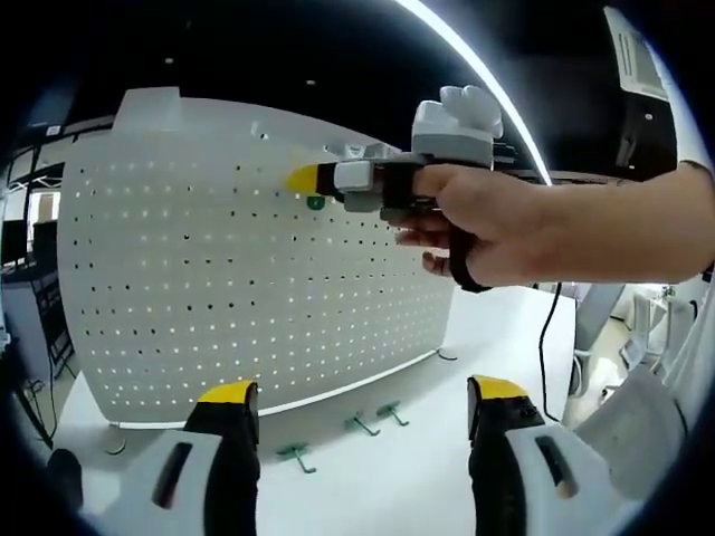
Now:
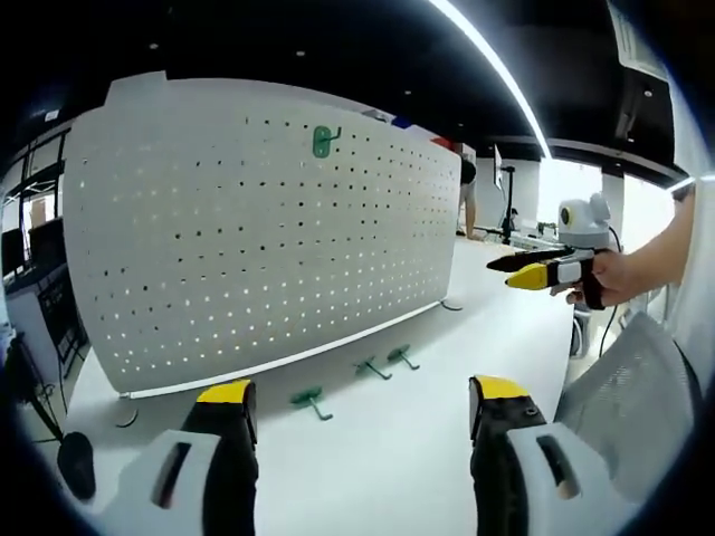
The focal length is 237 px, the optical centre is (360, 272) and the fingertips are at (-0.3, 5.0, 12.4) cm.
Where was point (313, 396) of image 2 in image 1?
[298, 449]
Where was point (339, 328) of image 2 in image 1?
[329, 369]
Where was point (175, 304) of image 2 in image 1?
[164, 329]
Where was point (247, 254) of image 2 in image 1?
[237, 287]
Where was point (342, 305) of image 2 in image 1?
[334, 345]
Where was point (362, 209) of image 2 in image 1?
[359, 246]
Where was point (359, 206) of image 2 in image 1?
[355, 242]
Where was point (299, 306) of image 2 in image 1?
[288, 344]
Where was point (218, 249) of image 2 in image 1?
[208, 280]
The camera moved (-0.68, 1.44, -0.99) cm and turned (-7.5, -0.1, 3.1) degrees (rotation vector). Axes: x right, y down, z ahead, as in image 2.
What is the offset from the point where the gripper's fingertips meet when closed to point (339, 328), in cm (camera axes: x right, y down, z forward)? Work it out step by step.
Same point in image 1: (329, 369)
Lens distortion: small
Without the rotation = (329, 369) rotated by (7.5, 0.1, -3.1) degrees = (335, 336)
Disparity in y = 336 - 328 = 8 px, too small to triangulate
Depth: about 38.3 cm
Right of the camera: about -3.6 cm
Down from the camera: about 9.3 cm
From the fingertips = (right, down, depth) - fingertips = (-3.6, 9.3, 38.3) - (-0.3, 5.0, 12.4) = (-3.3, 4.3, 25.9) cm
Between the fingers? no
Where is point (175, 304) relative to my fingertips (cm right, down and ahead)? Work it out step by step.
Same point in image 1: (164, 329)
Lens distortion: too large to triangulate
Depth: about 21.1 cm
Right of the camera: about -21.4 cm
Down from the camera: about 3.7 cm
From the fingertips = (right, down, depth) - fingertips = (-21.4, 3.7, 21.1) - (-0.3, 5.0, 12.4) = (-21.1, -1.3, 8.7) cm
Between the fingers? no
